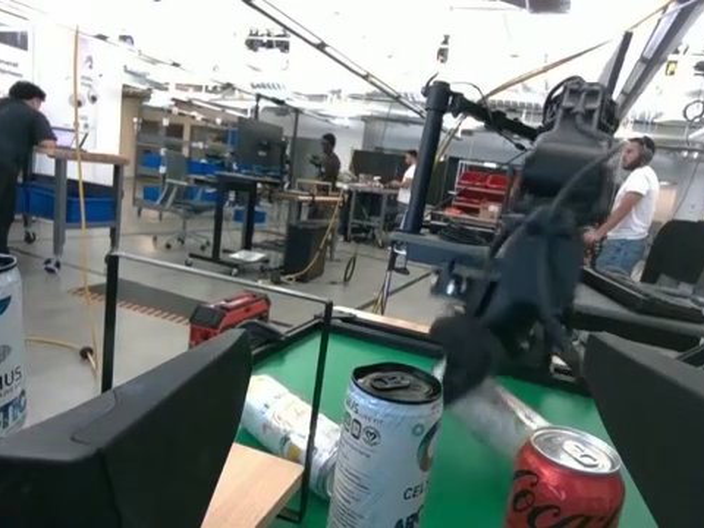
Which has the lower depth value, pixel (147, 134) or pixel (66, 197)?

Pixel (66, 197) is nearer the lens.

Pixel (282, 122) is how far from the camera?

Close to 17.7 ft.

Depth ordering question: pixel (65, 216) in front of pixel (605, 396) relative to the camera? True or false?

false

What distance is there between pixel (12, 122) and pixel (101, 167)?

About 2.6 ft apart.

